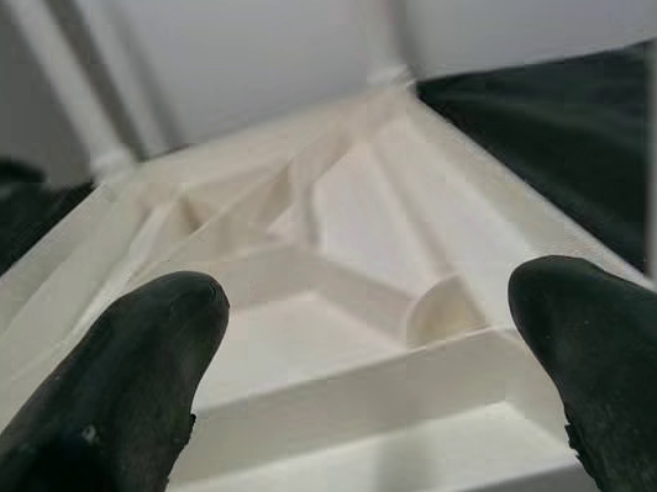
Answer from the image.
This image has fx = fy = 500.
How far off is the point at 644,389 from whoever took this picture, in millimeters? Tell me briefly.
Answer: From the lens, the point at 644,389 is about 67 millimeters away.
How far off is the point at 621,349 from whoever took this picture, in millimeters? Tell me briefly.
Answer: From the lens, the point at 621,349 is about 70 millimeters away.
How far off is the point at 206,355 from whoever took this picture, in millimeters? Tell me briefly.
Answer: From the lens, the point at 206,355 is about 97 millimeters away.
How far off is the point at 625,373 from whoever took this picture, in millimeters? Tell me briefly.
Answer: From the lens, the point at 625,373 is about 70 millimeters away.
